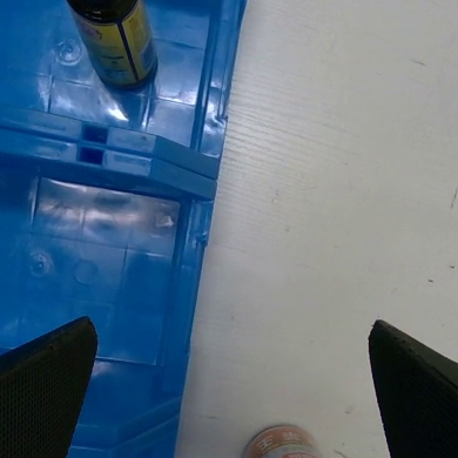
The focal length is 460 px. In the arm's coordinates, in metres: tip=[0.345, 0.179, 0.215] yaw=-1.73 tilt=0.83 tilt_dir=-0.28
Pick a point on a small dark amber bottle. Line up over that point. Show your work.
Small dark amber bottle: at (110, 17)
Spot straight below the gripper: (207, 283)
Offset right in the picture ≈ -0.052 m
Offset up in the picture ≈ 0.140 m
Picture right, in the arm's axes = (cos(yaw), sin(yaw)) = (cos(-1.73), sin(-1.73)) = (-0.159, -0.987)
Picture up, in the arm's axes = (-sin(yaw), cos(yaw)) = (0.987, -0.159)
Move = offset right × picture right + offset up × picture up = -0.052 × (-0.159, -0.987) + 0.140 × (0.987, -0.159) = (0.146, 0.029) m
Goal = tip + move = (0.345, 0.179) + (0.146, 0.029) = (0.491, 0.208) m
Distance to move = √(0.146² + 0.029²) = 0.149 m
Lined up before the move (within 0.02 m)? 0.149 ≥ 0.02, so no
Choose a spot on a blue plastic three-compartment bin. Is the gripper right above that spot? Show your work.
Blue plastic three-compartment bin: at (45, 196)
Spot straight below the gripper: (207, 283)
Offset right in the picture ≈ -0.115 m
Offset up in the picture ≈ 0.063 m
Picture right, in the arm's axes = (cos(yaw), sin(yaw)) = (cos(-1.73), sin(-1.73)) = (-0.159, -0.987)
Picture up, in the arm's axes = (-sin(yaw), cos(yaw)) = (0.987, -0.159)
Move = offset right × picture right + offset up × picture up = -0.115 × (-0.159, -0.987) + 0.063 × (0.987, -0.159) = (0.080, 0.103) m
Goal = tip + move = (0.345, 0.179) + (0.080, 0.103) = (0.425, 0.282) m
Distance to move = √(0.080² + 0.103²) = 0.130 m
Lined up (within 0.02 m)? 0.130 ≥ 0.02, so no
